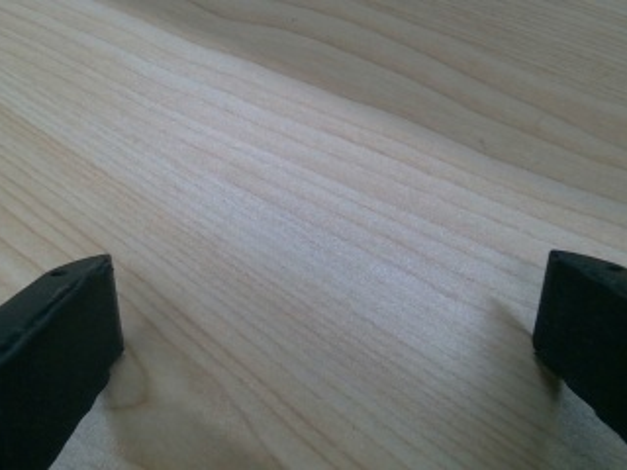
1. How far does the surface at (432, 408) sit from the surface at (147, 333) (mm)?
Roughly 64 millimeters
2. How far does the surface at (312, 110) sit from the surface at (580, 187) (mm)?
Roughly 77 millimeters
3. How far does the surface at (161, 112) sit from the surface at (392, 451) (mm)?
Roughly 108 millimeters
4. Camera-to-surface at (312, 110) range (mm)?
Roughly 128 millimeters
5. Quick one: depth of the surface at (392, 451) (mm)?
Roughly 87 millimeters
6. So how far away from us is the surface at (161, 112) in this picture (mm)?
Roughly 125 millimeters
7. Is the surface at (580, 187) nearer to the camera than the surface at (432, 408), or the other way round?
The surface at (432, 408)
